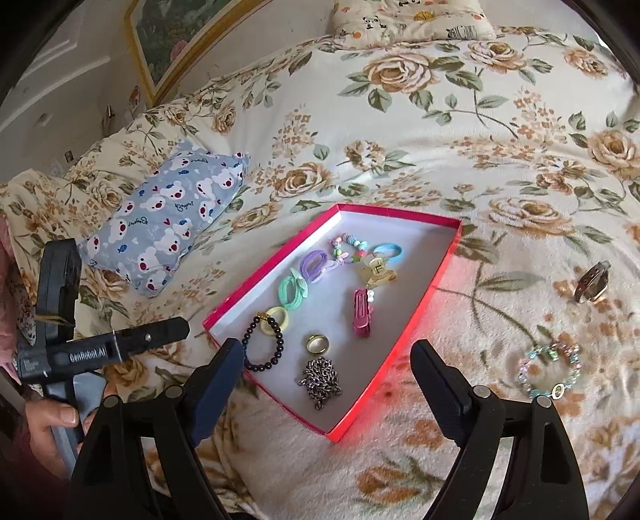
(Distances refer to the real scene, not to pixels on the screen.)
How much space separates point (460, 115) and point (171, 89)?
1634mm

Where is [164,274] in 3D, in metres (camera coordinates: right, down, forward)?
(-0.418, 0.000, 0.545)

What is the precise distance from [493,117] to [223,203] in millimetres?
793

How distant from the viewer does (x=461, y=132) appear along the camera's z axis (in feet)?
1.388

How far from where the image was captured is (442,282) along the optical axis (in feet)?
0.827

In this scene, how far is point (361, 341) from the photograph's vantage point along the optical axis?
0.748 ft

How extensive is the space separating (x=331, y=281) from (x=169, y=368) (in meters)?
0.283

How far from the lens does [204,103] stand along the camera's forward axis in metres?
0.733

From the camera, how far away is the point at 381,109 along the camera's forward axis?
19.07 inches

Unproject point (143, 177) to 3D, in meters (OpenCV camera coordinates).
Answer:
(-0.628, -0.335, 0.634)

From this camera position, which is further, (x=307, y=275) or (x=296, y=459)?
(x=307, y=275)

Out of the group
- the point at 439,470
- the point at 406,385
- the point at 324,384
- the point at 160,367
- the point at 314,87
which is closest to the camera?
the point at 439,470

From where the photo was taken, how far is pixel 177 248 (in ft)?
1.918

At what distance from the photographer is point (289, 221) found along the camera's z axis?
0.515 meters

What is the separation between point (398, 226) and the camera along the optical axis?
13.81 inches

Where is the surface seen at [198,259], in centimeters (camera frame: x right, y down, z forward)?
(-31.8, -3.8, 56.2)

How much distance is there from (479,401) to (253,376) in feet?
0.721

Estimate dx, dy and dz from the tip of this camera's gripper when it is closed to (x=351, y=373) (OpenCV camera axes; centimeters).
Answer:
(2.3, 5.1, 7.5)

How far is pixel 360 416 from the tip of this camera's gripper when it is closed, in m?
0.089

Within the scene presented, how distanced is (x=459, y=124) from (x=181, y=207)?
74.3cm

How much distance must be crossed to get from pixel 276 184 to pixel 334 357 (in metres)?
0.572

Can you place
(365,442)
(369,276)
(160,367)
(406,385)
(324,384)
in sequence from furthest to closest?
1. (160,367)
2. (369,276)
3. (324,384)
4. (406,385)
5. (365,442)

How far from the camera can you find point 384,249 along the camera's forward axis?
32.4cm

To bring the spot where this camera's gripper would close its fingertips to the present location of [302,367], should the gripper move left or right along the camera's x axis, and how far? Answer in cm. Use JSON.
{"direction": "left", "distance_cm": 2.3}

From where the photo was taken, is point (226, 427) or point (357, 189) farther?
point (357, 189)

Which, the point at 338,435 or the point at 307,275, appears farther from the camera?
the point at 307,275

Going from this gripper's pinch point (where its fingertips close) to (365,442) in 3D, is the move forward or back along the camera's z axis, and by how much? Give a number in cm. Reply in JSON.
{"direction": "forward", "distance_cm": 1.9}
